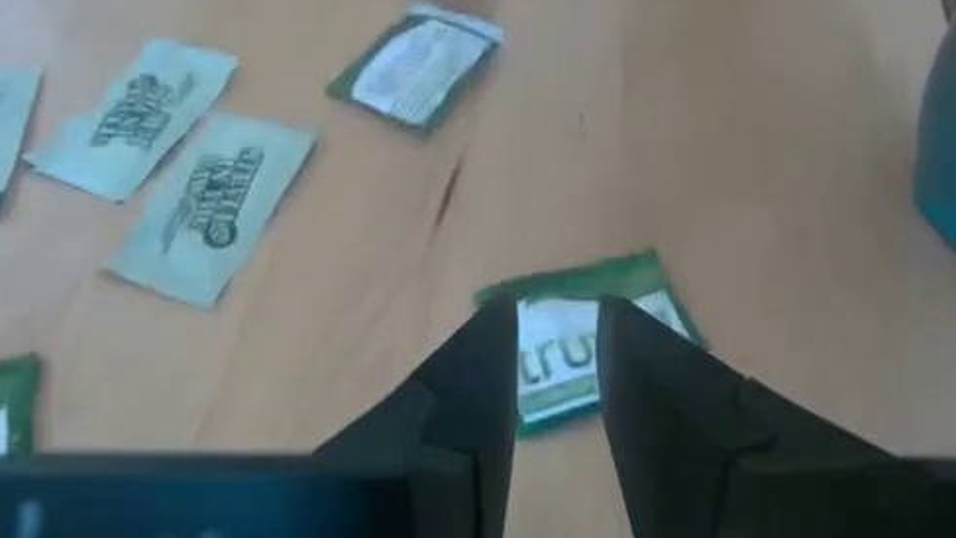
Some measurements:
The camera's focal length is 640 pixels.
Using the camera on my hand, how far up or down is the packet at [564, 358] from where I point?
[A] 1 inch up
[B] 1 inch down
B
